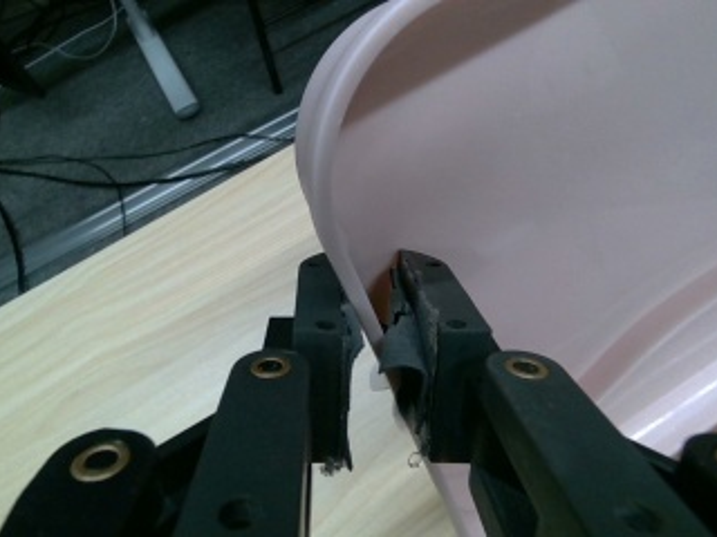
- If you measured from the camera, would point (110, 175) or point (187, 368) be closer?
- point (187, 368)
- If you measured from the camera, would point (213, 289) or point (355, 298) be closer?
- point (355, 298)
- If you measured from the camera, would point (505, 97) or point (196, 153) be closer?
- point (505, 97)
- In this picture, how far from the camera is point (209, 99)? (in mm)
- 1325 mm
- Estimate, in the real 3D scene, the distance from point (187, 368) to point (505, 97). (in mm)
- 273 mm
